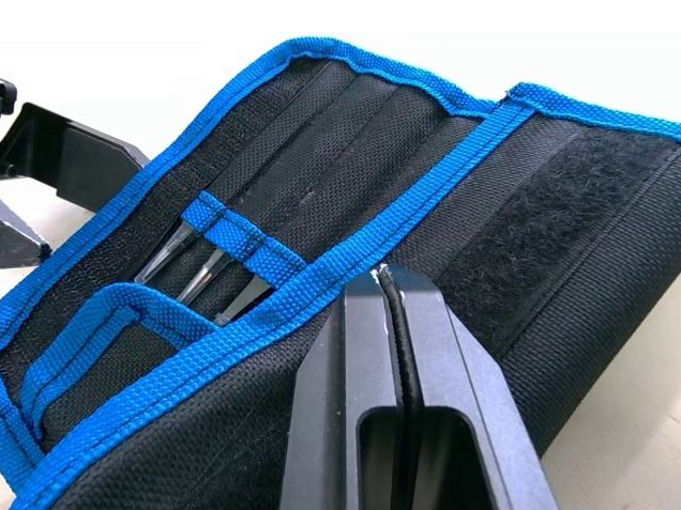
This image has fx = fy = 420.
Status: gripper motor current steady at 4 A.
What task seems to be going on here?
A gripper seems to be handling a fabric tool pouch, perhaps to fold or unfold it or to reach the tools inside.
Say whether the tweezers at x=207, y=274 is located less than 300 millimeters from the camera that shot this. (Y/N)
Y
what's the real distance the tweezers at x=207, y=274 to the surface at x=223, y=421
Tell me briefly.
Measured point to point, the tweezers at x=207, y=274 and the surface at x=223, y=421 are 59 millimeters apart.
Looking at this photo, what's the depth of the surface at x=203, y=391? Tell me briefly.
The range from the camera to the surface at x=203, y=391 is 87 millimeters.
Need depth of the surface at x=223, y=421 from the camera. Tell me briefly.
The z-distance from the camera to the surface at x=223, y=421 is 86 millimeters.
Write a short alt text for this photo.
A dark gripper in front of a black fabric pouch with blue trim holding slim metal tools.
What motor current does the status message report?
The status message reports a gripper motor current of 4 A.
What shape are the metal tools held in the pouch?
They are long and slender, narrowing along their length.
